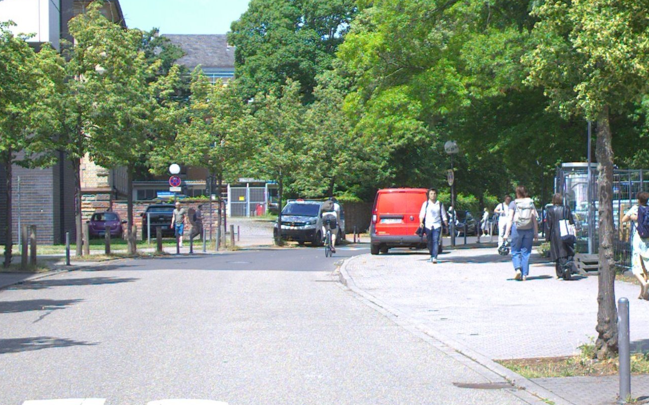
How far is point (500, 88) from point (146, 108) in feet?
48.5

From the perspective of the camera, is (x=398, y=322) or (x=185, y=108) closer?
(x=398, y=322)

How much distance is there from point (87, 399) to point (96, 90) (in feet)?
111

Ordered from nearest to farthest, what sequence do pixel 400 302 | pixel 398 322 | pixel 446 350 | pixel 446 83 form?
pixel 446 350, pixel 398 322, pixel 400 302, pixel 446 83

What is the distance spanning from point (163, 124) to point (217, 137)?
572 inches

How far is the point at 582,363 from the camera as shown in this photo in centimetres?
1646

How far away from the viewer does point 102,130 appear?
46962 mm

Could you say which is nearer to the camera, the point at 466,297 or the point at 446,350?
the point at 446,350

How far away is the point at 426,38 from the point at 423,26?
357cm

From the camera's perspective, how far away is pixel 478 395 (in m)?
14.0

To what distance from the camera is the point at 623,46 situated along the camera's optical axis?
1399cm

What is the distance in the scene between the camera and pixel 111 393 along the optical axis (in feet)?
45.1

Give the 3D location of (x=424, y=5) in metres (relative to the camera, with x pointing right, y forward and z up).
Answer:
(3.14, 54.62, 6.19)

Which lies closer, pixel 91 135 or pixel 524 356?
pixel 524 356

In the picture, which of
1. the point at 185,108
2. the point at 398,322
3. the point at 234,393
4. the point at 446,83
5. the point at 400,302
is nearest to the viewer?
the point at 234,393

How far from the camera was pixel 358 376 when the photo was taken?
15377 millimetres

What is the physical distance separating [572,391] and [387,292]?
1544 centimetres

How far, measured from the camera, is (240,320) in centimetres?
2240

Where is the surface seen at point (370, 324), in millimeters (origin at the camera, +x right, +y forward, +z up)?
(588, 22023, -1548)

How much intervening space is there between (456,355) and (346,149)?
6063 cm

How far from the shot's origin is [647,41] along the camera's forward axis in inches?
561

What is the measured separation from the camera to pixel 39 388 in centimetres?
1421

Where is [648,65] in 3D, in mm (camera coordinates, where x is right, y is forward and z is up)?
(2667, 14175, 1124)
